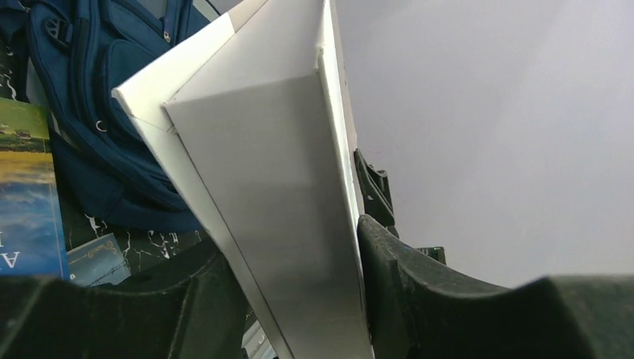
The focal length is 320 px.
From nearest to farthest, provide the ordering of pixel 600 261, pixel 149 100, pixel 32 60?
1. pixel 149 100
2. pixel 32 60
3. pixel 600 261

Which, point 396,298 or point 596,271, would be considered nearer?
point 396,298

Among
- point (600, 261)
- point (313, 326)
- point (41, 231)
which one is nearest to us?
point (313, 326)

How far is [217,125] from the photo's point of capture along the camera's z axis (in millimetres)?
79

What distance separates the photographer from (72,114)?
1.128 feet

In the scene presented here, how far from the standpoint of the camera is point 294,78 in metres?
0.073

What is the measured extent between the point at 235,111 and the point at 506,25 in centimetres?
65.4

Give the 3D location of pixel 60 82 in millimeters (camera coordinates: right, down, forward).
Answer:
(-273, -109, 346)

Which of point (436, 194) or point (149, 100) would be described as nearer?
point (149, 100)

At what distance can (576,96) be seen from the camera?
20.96 inches

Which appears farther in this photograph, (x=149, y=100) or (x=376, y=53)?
(x=376, y=53)

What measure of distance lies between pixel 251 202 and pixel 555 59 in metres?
0.653

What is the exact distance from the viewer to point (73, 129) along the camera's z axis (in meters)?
0.336

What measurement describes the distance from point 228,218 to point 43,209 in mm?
313

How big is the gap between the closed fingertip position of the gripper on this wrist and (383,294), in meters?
0.057

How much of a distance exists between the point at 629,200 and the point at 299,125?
69.0cm

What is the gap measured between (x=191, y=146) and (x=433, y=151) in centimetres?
60.3

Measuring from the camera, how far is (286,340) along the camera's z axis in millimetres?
130

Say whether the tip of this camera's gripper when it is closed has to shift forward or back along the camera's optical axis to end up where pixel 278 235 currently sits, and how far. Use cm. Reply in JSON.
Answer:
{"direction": "back", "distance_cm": 5.1}

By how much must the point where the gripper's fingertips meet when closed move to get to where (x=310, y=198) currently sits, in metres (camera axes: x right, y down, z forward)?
(0.002, -0.013, -0.057)

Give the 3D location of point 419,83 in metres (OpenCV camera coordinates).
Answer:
(0.207, -0.191, 0.619)

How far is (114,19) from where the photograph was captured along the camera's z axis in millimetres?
407

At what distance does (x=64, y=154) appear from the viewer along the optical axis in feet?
1.117

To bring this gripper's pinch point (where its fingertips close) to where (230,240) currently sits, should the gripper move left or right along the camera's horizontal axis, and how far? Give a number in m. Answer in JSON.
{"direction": "left", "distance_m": 0.022}

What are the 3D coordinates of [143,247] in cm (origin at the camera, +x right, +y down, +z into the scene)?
(-22.7, 8.8, 43.3)

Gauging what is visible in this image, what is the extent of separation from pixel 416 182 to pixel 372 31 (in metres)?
0.312

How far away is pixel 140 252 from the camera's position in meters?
0.428
